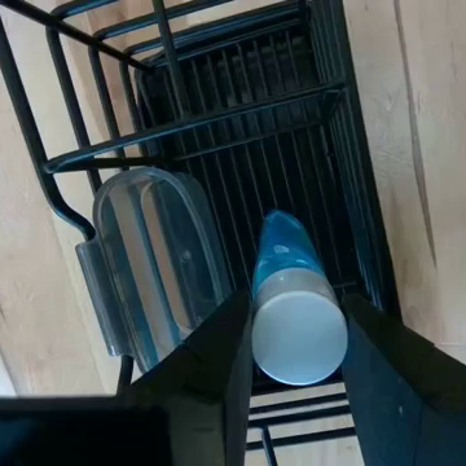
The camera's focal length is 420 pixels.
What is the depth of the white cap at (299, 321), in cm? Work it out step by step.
Real size ≈ 2.6 cm
Edge pixels: (299, 269), (299, 385)
Size in pixels = 385 − 269 = 116 px
Distance = focal length × real size / size in pixels = 420 × 2.6 / 116 = 9.4 cm
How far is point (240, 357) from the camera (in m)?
0.074
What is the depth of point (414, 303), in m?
0.223
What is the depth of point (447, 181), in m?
0.212
